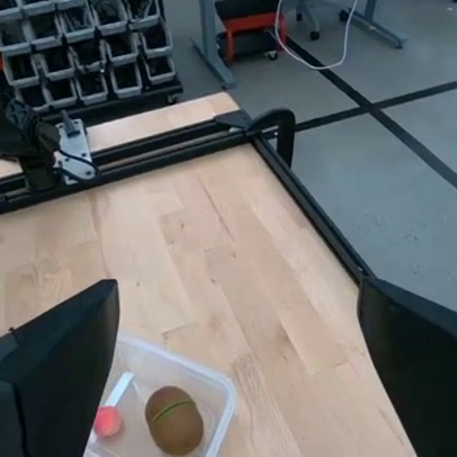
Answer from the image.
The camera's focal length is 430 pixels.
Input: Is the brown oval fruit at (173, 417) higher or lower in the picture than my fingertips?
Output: Lower
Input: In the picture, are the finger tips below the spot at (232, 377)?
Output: No
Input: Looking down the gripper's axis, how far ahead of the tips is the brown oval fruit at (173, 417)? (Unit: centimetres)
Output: About 21.9cm
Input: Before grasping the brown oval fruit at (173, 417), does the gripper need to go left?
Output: Yes
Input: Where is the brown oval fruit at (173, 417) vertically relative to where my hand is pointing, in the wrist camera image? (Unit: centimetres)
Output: 26.1cm down
